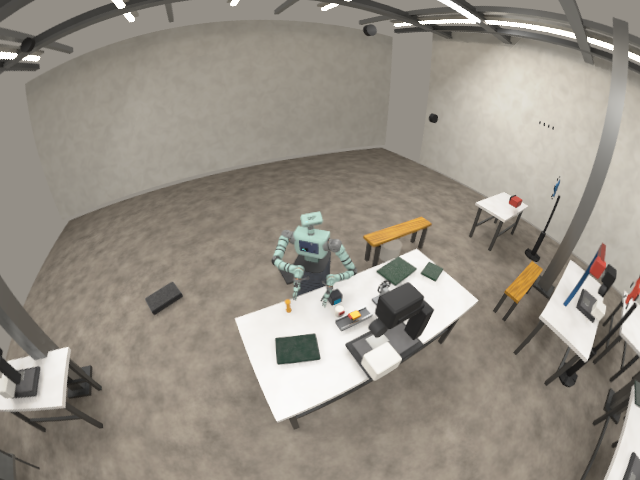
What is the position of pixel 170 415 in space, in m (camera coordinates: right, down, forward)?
(-1.571, 1.844, 1.858)

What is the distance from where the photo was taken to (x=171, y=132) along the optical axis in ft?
20.128

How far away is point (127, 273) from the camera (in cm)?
355.3

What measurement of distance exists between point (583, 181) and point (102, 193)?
13.303 metres

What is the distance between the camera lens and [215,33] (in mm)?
5073

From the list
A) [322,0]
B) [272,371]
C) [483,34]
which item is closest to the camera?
[272,371]

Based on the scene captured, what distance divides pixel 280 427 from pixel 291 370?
34.23 inches

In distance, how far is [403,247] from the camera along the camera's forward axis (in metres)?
4.263

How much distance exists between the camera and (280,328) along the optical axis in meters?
2.023

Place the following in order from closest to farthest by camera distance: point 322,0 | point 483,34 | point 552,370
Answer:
point 552,370
point 322,0
point 483,34

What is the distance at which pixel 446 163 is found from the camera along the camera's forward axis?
7.310 meters

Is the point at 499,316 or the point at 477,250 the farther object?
the point at 477,250

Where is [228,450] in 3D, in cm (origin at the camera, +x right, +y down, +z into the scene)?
(-86.3, 198.5, 167.4)

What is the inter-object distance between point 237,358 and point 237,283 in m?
1.242

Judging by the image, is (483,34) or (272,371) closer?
(272,371)

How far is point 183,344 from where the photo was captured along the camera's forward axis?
8.581 feet

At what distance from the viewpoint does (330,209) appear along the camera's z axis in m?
5.326

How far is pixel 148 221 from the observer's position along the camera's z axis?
4.975 metres

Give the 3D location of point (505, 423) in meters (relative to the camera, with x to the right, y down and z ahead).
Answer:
(2.027, 2.005, 1.684)

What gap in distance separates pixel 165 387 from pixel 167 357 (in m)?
0.411

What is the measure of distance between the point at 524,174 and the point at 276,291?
668.9 cm

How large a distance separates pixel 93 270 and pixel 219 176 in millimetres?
4561

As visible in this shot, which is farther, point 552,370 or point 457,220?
point 457,220
